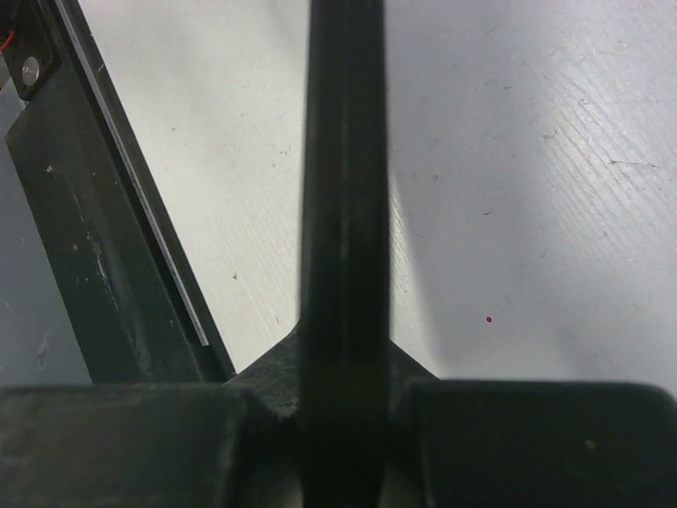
Operator: distance from camera to the spot at x=504, y=46? No need to be exact. Reply in plain English.
Robot: In this image, the depth of the spot at x=504, y=46 is roughly 0.26 metres.
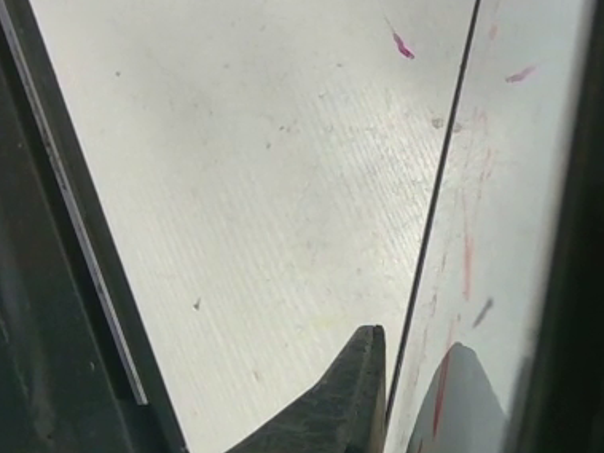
Operator: distance from camera to the spot at x=302, y=50? No need to be exact. Reply in plain English.
Robot: In this image, the depth of the spot at x=302, y=50 is roughly 0.35 metres.
